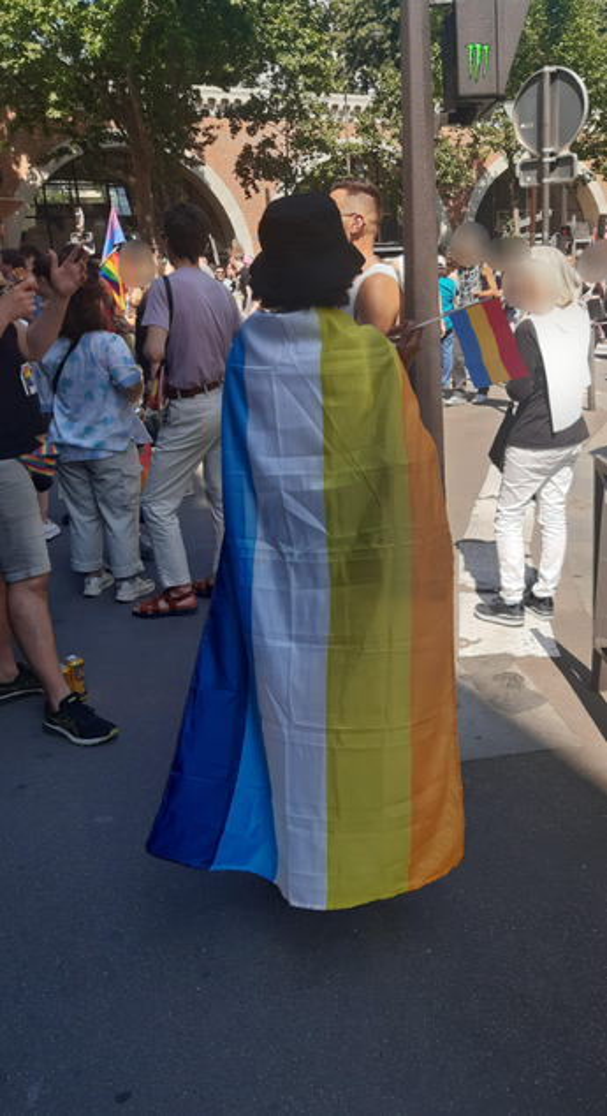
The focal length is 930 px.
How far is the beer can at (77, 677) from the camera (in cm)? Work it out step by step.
Edge pixels: (76, 655), (81, 698)
True size ≈ 17.4 cm
Size in the image = √((81 - 76)² + (698 - 655)²) = 43 px
Depth = focal length · true size / size in the image = 930 · 17.4 / 43 = 376.3 cm
